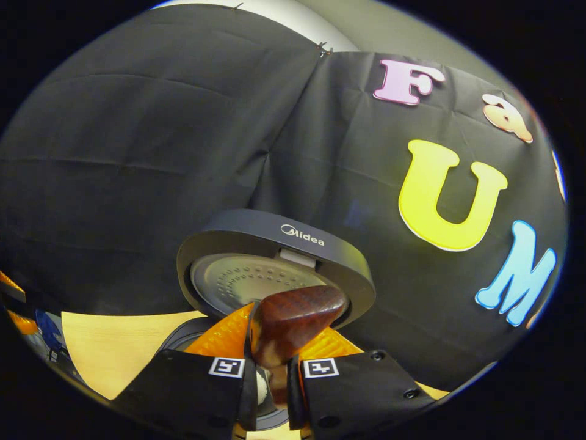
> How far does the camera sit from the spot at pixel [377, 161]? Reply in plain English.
It's about 574 mm away.
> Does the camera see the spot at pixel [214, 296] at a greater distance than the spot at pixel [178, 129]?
No
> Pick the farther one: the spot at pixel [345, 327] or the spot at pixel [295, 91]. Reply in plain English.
The spot at pixel [295, 91] sits farther back.
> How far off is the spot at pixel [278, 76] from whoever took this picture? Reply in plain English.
The spot at pixel [278, 76] sits about 690 mm away.
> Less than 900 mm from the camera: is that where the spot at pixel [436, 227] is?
Yes
